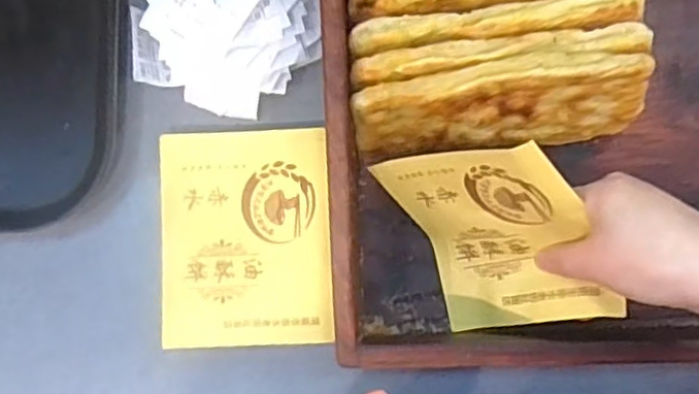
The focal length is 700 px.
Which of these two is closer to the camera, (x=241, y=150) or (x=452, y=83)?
(x=452, y=83)

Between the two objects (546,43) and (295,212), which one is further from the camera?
(295,212)

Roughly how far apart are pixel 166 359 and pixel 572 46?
333mm

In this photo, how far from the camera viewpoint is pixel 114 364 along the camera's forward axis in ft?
1.599

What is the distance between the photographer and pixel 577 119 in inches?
17.15

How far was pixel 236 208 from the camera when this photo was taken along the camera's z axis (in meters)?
0.472

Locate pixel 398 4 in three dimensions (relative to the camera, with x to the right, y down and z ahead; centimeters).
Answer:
(2.8, -11.0, 39.8)

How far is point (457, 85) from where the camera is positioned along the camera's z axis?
1.299ft

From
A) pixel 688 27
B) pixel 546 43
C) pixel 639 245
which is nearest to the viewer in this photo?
pixel 639 245

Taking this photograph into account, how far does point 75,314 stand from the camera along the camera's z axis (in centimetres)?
49.6

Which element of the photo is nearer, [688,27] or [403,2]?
[403,2]

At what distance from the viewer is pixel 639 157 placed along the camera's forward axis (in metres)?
0.456

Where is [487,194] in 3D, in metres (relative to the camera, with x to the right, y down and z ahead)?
(0.079, -0.001, 0.401)

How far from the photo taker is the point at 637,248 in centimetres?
34.6

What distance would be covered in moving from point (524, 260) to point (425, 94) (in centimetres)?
12.2

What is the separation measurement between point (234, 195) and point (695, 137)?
1.007ft

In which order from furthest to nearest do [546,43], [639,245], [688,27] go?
1. [688,27]
2. [546,43]
3. [639,245]

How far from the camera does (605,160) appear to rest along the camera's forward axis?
1.502 feet

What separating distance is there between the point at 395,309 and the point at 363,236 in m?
0.053

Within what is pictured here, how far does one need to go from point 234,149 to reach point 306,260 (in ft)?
0.295

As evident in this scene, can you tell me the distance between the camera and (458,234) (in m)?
0.445

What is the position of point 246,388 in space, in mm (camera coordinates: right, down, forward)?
(-70, 131, 477)

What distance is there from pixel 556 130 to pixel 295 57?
0.176 meters
